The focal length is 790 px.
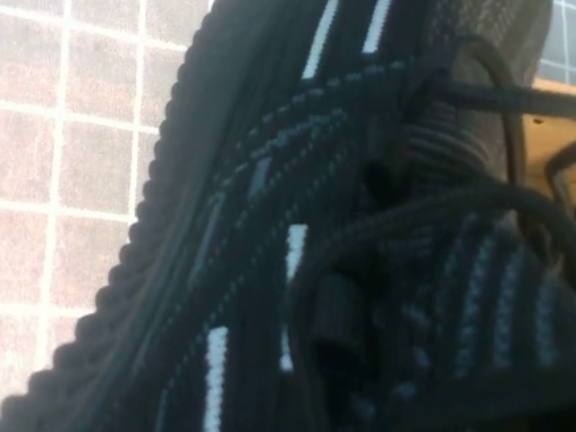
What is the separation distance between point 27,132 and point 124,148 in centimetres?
4.9

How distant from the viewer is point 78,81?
0.40 m

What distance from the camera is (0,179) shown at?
1.207 ft

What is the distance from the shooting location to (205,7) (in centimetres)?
43.9

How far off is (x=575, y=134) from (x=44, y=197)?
10.47 inches

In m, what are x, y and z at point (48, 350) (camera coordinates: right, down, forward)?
(-0.111, 0.062, 0.365)

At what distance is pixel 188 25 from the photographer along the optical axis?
1.417 feet

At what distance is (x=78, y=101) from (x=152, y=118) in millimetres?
39

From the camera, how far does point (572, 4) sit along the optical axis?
1.946 feet

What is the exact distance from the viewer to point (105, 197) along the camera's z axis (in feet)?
1.28

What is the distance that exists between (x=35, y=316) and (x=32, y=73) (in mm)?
118

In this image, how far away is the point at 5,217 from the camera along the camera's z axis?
366mm

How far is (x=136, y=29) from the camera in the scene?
1.366 feet

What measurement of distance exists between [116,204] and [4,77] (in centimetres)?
8.1

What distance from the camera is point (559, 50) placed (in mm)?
577

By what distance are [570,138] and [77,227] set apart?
0.836 ft

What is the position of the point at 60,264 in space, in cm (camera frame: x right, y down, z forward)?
(-10.8, 2.3, 37.5)

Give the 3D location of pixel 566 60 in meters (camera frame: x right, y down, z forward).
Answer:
(0.198, -0.111, 0.579)
